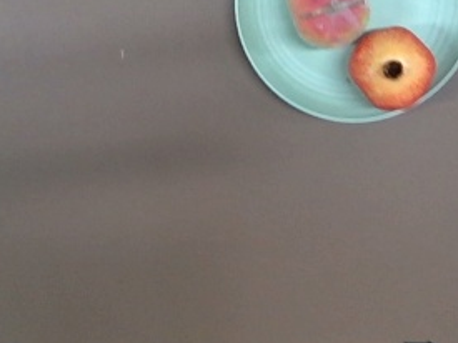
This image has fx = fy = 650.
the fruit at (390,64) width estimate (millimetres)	75
